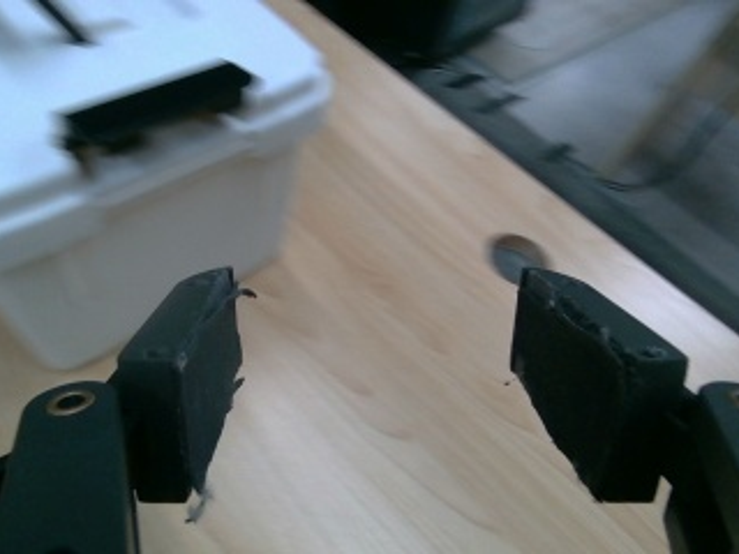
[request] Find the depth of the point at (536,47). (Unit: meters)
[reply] 1.859
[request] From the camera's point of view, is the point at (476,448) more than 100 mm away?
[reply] Yes.
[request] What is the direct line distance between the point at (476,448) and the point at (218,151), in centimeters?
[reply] 21.2
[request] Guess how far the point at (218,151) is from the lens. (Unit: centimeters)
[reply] 20.1
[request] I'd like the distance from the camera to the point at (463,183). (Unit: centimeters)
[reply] 41.4
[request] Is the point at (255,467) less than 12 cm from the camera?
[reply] No.
